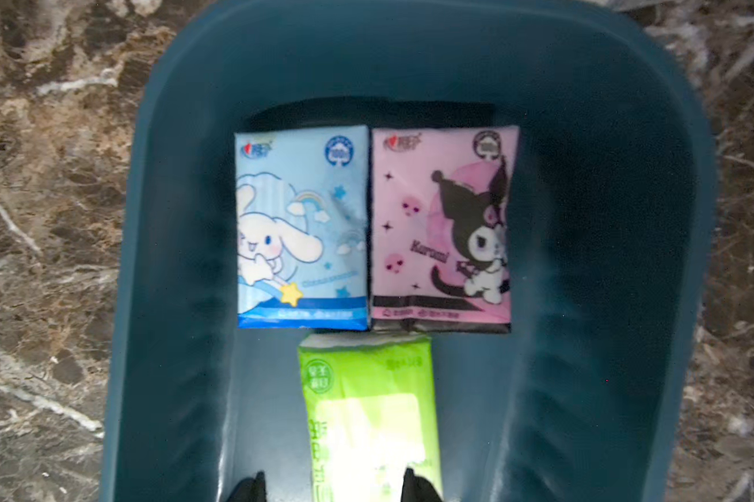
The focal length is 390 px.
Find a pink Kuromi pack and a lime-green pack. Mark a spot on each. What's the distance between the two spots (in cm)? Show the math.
Pink Kuromi pack: at (442, 173), depth ≈ 14.1 cm
Lime-green pack: at (365, 372), depth ≈ 14.9 cm
Difference across the image ≈ 7.5 cm
Depth difference = 14.9 − 14.1 = 0.8 cm
Straight-line distance = √(difference across the image² + depth difference²) = √(7.5² + 0.8²) = 7.5 cm
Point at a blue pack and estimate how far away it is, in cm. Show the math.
Position in the image: (300, 169)
Edges: (237, 228), (366, 228)
Span in the image = 366 − 237 = 129 px
Physical span ≈ 5.0 cm
Distance from the camera = focal length × physical span / span in the image = 390 × 5.0 / 129 = 15.1 cm
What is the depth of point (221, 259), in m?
0.171
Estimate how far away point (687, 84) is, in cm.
10.3
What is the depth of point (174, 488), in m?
0.162
